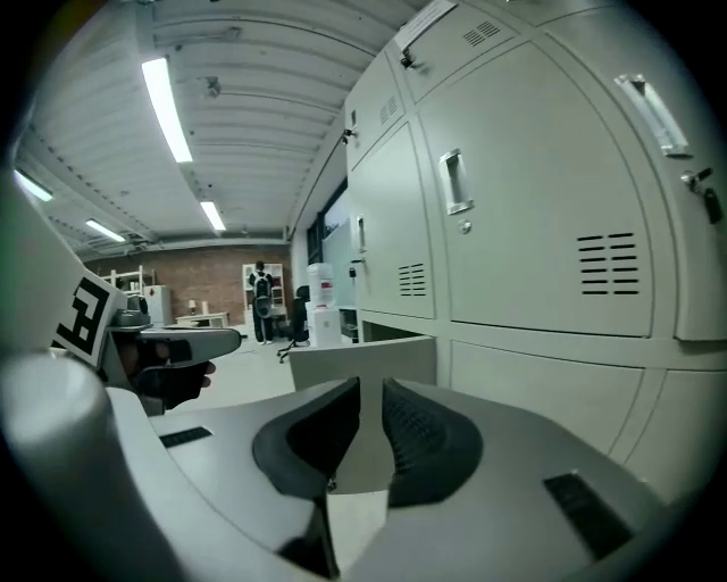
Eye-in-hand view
[request] Who is nearer to the camera, the surface at (499, 395) or the surface at (269, 330)?
[reply] The surface at (499, 395).
[request] What depth does the camera see the surface at (507, 218) at? No need to be exact.
[reply] Approx. 17 centimeters.
[request] The surface at (429, 282) further away than the surface at (461, 337)?
[reply] Yes.
[request] Which one's further back, the surface at (478, 192) or the surface at (444, 241)?
[reply] The surface at (444, 241).
